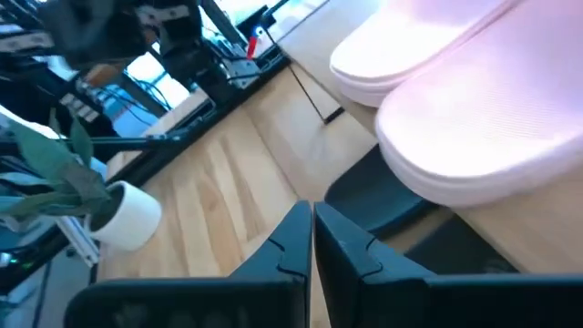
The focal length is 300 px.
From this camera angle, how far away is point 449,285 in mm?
37

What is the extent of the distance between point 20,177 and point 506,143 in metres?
0.559

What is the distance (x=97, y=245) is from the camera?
537mm

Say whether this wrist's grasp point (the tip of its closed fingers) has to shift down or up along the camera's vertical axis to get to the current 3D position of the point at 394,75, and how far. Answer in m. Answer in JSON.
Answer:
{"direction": "up", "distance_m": 0.071}

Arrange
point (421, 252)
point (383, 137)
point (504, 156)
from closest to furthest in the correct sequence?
point (504, 156)
point (383, 137)
point (421, 252)

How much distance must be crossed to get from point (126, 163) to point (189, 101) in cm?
18.8

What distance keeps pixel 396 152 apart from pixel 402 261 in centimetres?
9.2

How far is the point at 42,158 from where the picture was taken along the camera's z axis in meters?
0.416

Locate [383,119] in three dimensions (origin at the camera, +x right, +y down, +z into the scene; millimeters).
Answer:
(50, -24, 163)

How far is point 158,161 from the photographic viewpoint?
0.580 metres

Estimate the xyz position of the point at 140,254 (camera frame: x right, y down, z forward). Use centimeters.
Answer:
(-24.0, 14.4, 47.4)

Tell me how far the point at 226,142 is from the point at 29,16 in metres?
0.307

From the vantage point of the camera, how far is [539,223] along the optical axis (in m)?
0.127

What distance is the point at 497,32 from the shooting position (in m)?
0.162

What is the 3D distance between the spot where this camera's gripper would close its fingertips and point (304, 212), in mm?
17

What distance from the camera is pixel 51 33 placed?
267 millimetres

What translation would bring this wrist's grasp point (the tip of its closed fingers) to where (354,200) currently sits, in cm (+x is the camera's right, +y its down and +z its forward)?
(5.7, 2.0, 20.5)

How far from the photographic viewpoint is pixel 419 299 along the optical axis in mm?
41

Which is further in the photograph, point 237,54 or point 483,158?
point 237,54

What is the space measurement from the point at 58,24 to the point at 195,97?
40.7 centimetres

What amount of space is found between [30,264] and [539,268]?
79.8cm

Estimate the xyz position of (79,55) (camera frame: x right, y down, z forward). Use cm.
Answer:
(-19.6, -10.1, 27.3)

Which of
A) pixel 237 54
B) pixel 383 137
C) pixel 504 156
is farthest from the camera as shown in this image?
pixel 237 54

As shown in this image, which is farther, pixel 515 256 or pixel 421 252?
pixel 421 252

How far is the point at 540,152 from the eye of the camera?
0.120 m

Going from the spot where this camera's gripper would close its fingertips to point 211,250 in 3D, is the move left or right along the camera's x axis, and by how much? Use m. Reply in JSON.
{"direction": "left", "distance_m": 0.119}
